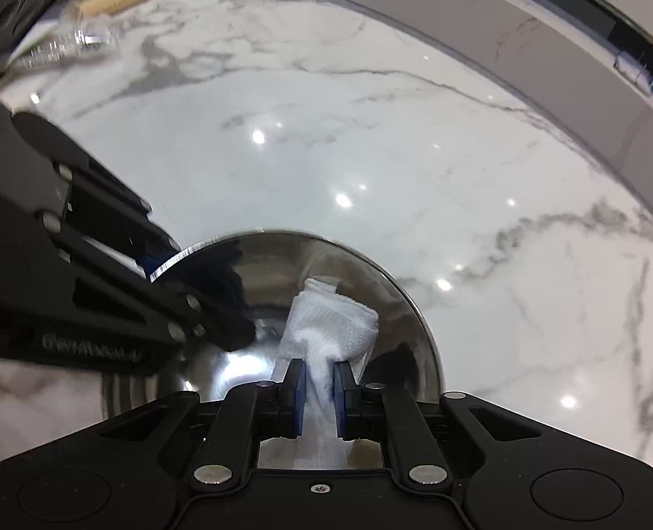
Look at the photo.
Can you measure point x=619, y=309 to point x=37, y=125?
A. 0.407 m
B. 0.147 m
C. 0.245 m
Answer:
A. 0.407 m
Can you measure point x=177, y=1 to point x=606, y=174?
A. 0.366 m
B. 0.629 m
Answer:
B. 0.629 m
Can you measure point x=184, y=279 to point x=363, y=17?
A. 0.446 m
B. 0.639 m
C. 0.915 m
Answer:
A. 0.446 m
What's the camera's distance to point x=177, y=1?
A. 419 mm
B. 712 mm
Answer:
A. 419 mm
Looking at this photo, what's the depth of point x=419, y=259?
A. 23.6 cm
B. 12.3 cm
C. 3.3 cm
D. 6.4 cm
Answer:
A. 23.6 cm
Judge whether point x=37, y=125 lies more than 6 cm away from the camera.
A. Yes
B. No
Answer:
A. Yes
